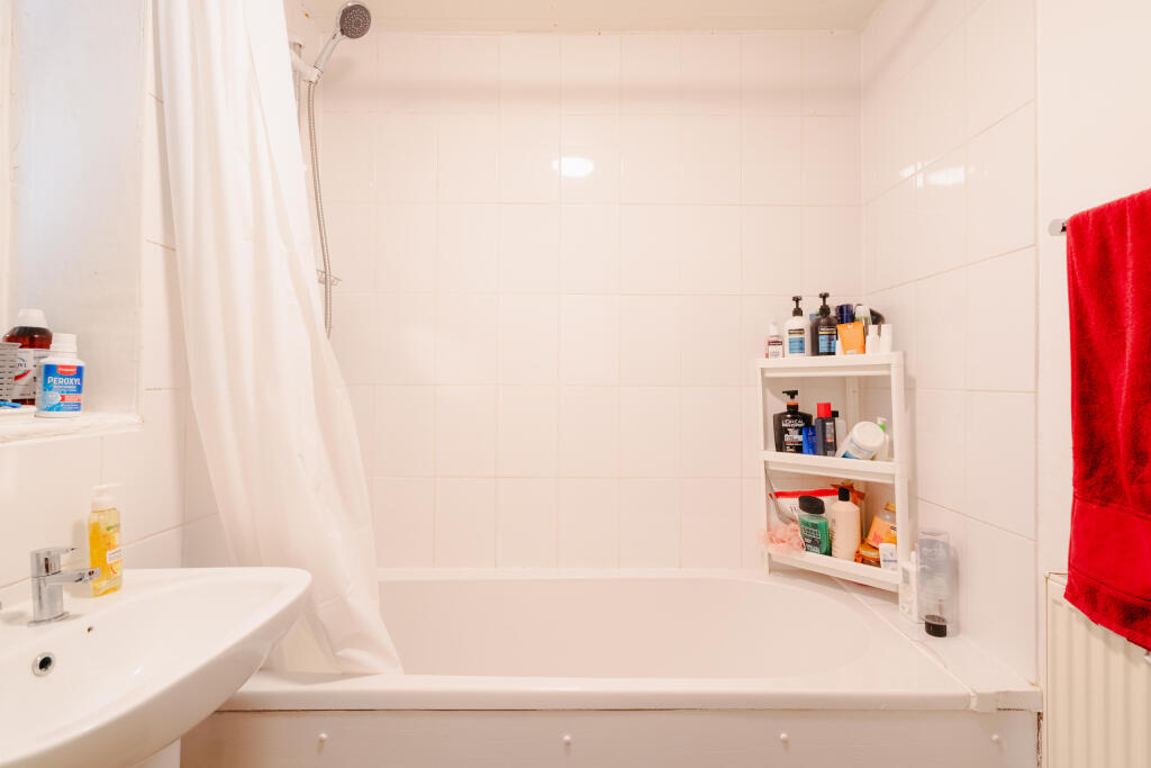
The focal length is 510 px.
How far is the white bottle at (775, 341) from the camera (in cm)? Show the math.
Opposite edges: (774, 324), (774, 359)
Real span ≈ 11.5 cm
Span in the image = 359 - 324 = 35 px
Distance = focal length * real span / span in the image = 510 * 11.5 / 35 = 167.6 cm
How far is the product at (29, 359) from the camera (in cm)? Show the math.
Opposite edges: (37, 309), (11, 401)
Real span ≈ 17.6 cm
Span in the image = sqrt((37 - 11)^2 + (401 - 309)^2) = 96 px
Distance = focal length * real span / span in the image = 510 * 17.6 / 96 = 93.5 cm
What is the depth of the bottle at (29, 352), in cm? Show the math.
Opposite edges: (37, 308), (10, 400)
Real span ≈ 17.5 cm
Span in the image = sqrt((37 - 10)^2 + (400 - 308)^2) = 96 px
Distance = focal length * real span / span in the image = 510 * 17.5 / 96 = 93.0 cm
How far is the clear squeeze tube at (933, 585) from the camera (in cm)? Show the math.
Opposite edges: (935, 532), (939, 637)
Real span ≈ 26.1 cm
Span in the image = sqrt((939 - 935)^2 + (637 - 532)^2) = 105 px
Distance = focal length * real span / span in the image = 510 * 26.1 / 105 = 126.8 cm
